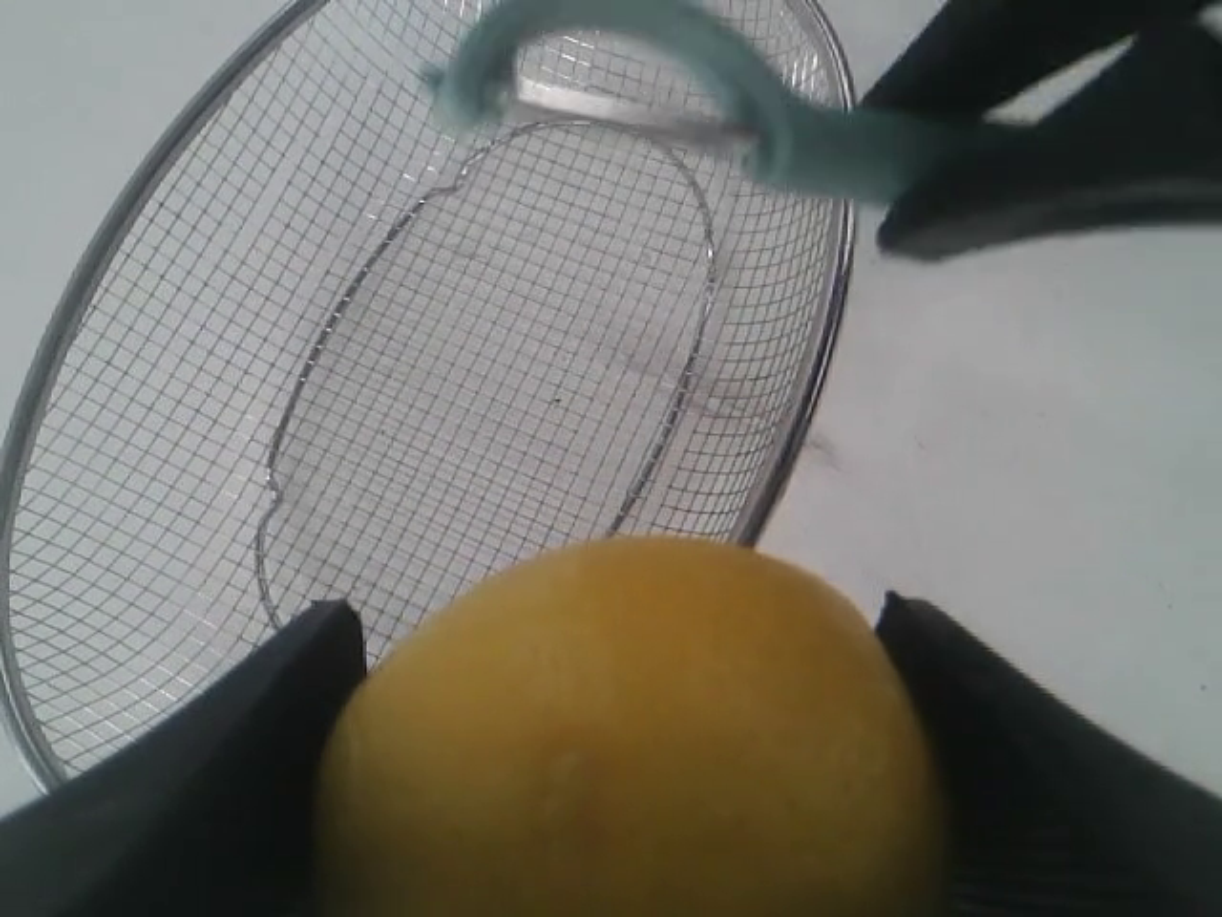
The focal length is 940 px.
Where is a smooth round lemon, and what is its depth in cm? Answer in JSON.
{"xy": [642, 726], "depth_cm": 8.0}
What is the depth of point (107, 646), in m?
0.267
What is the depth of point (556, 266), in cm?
33.0
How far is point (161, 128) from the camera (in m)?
0.381
